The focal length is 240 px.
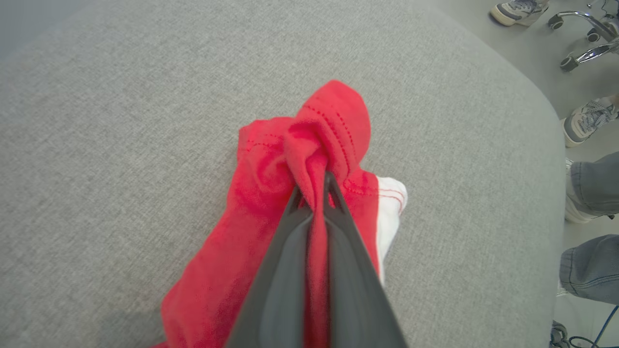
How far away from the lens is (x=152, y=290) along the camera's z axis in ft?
0.373

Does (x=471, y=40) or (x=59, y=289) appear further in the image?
(x=471, y=40)

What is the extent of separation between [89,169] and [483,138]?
0.300m

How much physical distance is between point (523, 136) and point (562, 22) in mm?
1550

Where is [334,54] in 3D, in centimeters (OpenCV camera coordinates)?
(2.2, -9.8, 20.6)

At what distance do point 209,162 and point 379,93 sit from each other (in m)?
0.146

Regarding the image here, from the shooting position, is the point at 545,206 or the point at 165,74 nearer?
the point at 165,74

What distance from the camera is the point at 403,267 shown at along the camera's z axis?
0.489 feet

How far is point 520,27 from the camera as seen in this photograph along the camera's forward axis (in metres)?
1.050

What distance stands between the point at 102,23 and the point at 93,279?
189 mm

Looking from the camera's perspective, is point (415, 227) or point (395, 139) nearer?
point (415, 227)

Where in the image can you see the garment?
[310,145]

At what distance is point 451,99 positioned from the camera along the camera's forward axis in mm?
222

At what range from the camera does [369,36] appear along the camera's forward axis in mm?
228

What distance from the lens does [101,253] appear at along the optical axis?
0.115 m

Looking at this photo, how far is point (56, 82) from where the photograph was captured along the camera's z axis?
0.487 feet

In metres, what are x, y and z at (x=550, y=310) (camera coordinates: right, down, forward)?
(0.198, 0.119, 0.182)

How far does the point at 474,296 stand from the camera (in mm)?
158
